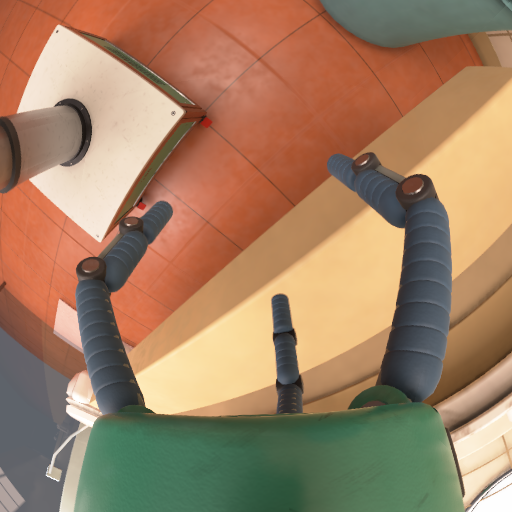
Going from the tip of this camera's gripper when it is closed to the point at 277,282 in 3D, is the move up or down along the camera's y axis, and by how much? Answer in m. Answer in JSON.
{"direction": "down", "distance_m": 0.049}

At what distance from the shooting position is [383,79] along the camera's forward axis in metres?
0.582

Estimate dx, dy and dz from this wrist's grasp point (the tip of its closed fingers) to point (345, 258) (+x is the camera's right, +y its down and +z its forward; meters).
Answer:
(0.097, 0.021, 0.076)

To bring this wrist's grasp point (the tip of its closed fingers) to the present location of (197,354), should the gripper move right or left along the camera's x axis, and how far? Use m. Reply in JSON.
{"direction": "left", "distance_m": 0.101}

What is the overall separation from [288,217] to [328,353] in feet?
0.781

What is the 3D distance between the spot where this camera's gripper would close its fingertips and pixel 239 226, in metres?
0.793

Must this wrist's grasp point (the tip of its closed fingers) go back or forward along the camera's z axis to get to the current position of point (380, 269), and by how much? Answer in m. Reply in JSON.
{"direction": "forward", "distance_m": 0.086}

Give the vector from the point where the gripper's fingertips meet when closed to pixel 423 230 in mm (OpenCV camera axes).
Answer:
(44, 11, -113)

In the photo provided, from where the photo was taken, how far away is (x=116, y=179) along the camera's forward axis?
1.654 ft

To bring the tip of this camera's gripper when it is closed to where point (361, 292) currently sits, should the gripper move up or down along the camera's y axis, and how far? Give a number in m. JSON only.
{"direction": "down", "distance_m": 0.066}

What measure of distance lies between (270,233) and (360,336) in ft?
0.731

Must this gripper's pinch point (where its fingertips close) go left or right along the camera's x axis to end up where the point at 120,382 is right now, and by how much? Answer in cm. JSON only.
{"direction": "left", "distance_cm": 4.3}

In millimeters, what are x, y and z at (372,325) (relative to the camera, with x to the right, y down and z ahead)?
(182, 109, 316)

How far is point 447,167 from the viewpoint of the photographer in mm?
175

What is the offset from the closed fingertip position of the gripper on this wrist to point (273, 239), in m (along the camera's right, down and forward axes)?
(0.022, -0.005, 0.164)

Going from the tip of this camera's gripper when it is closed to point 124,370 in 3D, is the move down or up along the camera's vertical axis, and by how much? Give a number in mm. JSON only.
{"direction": "down", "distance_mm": 54}

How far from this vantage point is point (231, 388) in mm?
438

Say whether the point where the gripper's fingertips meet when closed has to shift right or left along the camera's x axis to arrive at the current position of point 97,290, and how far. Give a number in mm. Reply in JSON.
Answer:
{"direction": "left", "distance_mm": 66}

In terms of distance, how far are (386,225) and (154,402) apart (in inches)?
28.38

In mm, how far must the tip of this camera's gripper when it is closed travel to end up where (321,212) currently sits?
139
